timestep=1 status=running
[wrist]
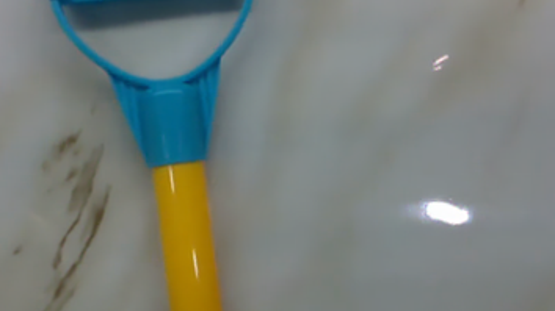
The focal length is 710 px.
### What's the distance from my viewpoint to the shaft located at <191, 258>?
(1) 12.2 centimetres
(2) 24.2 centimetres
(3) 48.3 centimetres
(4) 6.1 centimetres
2

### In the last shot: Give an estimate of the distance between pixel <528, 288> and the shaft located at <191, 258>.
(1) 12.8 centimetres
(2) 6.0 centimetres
1

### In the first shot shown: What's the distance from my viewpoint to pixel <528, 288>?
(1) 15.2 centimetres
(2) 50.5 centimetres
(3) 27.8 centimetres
3

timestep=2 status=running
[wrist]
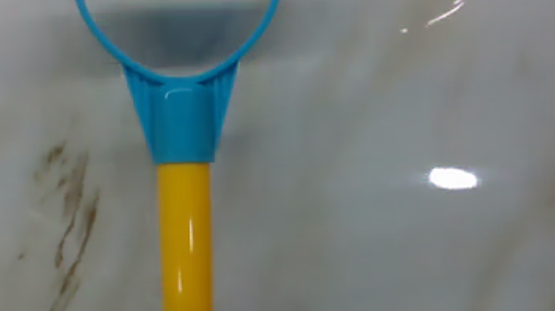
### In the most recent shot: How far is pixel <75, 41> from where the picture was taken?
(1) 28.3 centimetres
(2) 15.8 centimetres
1

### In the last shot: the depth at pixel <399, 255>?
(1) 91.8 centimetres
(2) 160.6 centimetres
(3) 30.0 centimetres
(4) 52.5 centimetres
3

